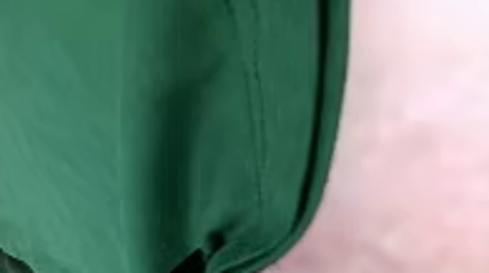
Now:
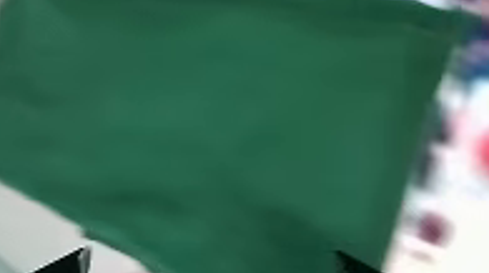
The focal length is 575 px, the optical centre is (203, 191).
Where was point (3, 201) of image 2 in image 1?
out of view
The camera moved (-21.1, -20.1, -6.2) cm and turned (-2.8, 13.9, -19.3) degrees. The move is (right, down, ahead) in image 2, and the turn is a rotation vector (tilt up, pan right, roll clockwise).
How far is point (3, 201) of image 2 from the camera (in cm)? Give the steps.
In image 1: out of view, so can't triangulate
Depth by eye ~ 52.5 cm
